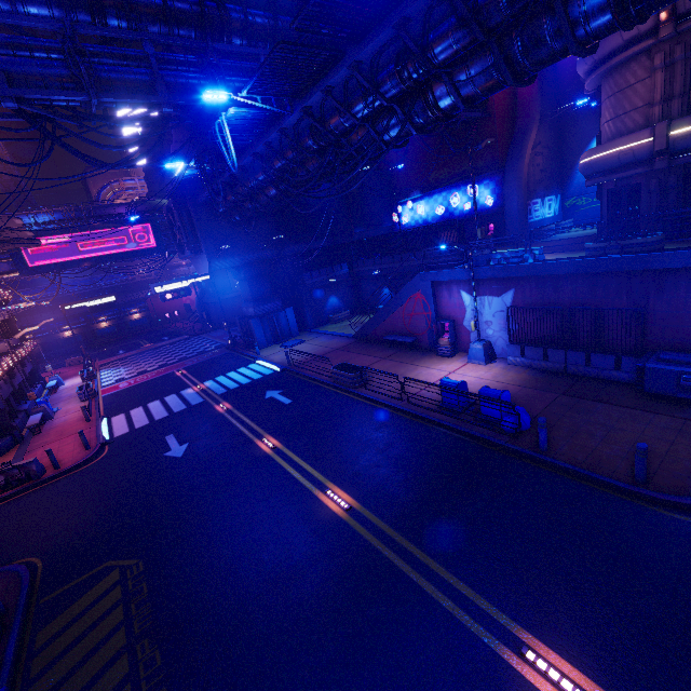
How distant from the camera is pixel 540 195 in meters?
27.7

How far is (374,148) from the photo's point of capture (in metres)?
13.0

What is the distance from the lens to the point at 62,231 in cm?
3603

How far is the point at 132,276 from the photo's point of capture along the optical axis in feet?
194

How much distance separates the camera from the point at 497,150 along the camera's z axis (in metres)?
27.1

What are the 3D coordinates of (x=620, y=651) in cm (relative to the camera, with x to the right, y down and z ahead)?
(453, 505, 570)

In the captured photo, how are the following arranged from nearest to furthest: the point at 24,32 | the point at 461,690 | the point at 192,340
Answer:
the point at 461,690 < the point at 24,32 < the point at 192,340

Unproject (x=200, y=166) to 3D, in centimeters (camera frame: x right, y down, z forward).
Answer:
(-674, -830, 1605)

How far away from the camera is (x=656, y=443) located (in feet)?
31.8

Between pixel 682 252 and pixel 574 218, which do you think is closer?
pixel 682 252

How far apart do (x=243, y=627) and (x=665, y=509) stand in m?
9.83

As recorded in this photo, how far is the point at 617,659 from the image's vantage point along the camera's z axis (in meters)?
5.62

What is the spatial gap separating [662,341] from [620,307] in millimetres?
1746

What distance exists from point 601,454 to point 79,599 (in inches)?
575

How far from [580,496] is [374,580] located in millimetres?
5611

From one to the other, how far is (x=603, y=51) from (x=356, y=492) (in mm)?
21020

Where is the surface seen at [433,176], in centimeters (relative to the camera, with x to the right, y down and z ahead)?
(820, -1574, 3219)

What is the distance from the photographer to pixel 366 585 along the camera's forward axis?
303 inches

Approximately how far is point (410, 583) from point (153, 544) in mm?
7696

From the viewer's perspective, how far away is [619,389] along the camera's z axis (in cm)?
1265

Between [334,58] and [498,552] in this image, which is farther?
[334,58]

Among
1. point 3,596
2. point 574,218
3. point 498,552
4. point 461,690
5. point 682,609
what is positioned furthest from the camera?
point 574,218

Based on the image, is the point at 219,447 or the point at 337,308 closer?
the point at 219,447
